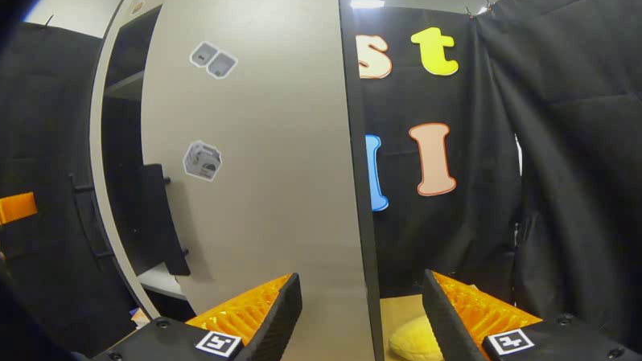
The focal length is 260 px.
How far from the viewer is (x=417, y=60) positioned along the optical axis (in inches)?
35.40

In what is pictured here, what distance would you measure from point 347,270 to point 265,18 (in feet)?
1.160

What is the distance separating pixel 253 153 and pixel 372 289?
0.781 feet

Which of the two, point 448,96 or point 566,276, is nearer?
point 566,276

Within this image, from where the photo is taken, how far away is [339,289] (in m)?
0.299

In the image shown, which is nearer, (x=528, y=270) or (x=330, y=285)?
(x=330, y=285)

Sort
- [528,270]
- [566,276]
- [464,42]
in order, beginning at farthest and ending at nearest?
1. [464,42]
2. [528,270]
3. [566,276]

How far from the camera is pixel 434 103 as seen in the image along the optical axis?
910 millimetres

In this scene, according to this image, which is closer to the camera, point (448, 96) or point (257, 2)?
point (257, 2)

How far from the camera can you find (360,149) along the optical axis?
0.268 m

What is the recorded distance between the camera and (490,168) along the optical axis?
2.828ft

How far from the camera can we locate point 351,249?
0.288 meters

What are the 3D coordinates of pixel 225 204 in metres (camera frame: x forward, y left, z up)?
(0.275, 0.108, -0.031)

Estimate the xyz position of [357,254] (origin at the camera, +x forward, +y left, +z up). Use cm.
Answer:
(29.0, -4.1, -10.0)

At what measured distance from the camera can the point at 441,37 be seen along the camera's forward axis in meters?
0.887

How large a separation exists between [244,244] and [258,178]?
0.304 ft

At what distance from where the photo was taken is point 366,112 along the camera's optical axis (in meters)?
0.907

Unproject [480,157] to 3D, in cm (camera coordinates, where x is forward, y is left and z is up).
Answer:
(89.3, -64.6, 10.0)

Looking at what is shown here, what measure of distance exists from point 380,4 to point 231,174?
118.7 cm

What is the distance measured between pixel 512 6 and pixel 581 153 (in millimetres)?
702

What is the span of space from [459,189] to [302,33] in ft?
3.088

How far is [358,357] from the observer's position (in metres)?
0.334

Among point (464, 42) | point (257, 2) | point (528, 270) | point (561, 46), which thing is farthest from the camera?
point (464, 42)
